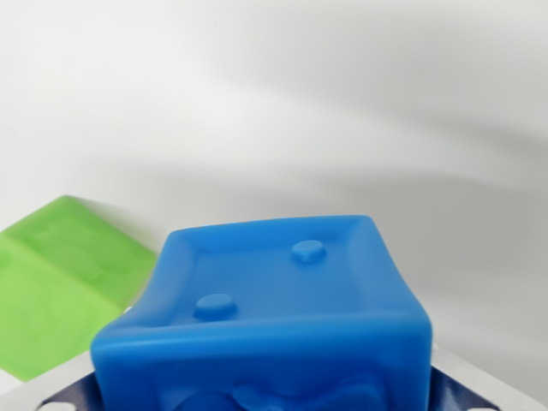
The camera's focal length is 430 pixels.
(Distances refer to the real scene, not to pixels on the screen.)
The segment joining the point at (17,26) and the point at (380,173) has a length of 6.9 inches.
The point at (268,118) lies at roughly 7.9 inches from the camera.
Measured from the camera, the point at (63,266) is 6.7 inches away.
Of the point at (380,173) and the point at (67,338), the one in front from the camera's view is the point at (67,338).
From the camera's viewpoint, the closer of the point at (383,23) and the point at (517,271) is the point at (383,23).
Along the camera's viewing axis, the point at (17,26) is 7.4 inches out.
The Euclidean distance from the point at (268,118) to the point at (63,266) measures 4.2 inches.
